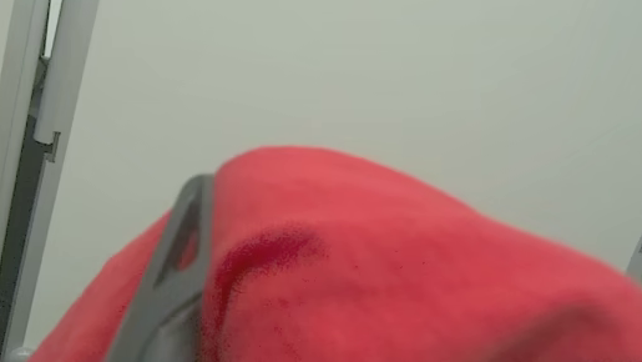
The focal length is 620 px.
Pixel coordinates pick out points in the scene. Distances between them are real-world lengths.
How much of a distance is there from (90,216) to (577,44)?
2.454 feet

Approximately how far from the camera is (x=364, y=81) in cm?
78.8

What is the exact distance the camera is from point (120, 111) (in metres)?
0.634

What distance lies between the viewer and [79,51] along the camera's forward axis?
0.589m

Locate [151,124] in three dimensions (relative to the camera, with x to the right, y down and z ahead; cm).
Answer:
(-18.9, -6.3, 65.8)

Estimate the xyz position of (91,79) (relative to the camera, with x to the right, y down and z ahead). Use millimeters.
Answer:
(-238, -106, 606)

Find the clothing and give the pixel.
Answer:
(415, 278)

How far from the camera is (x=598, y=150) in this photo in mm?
1090

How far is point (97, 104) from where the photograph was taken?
0.617m

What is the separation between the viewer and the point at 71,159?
623mm

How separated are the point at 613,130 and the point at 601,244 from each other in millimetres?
224

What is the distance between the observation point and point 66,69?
0.590 m

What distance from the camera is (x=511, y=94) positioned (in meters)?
0.929
